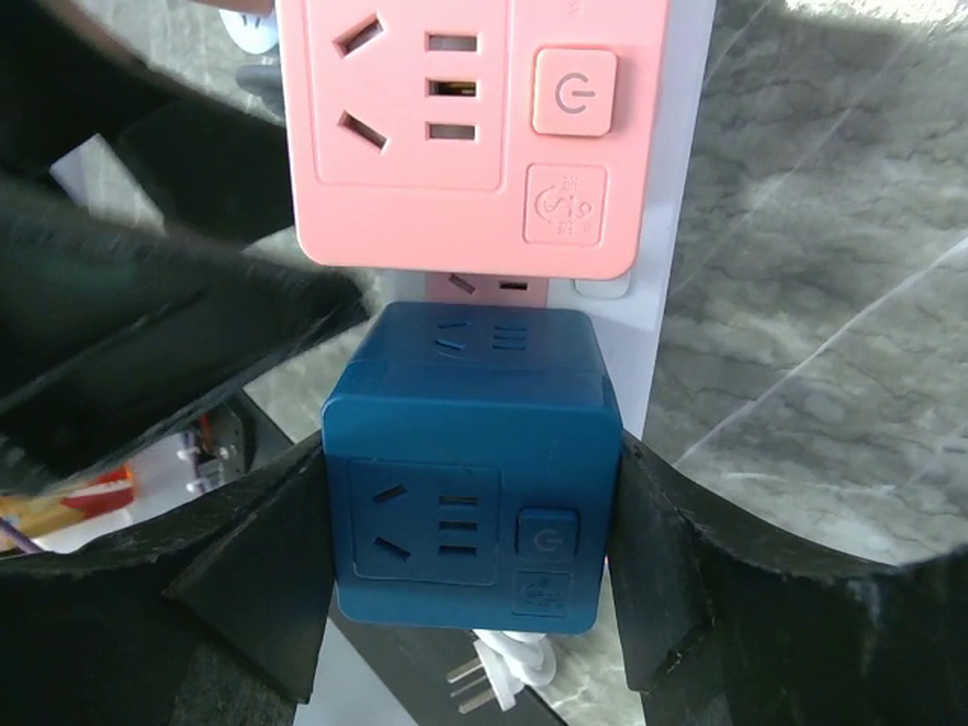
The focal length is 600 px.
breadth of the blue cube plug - 5.7 centimeters
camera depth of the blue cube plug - 11.2 centimeters
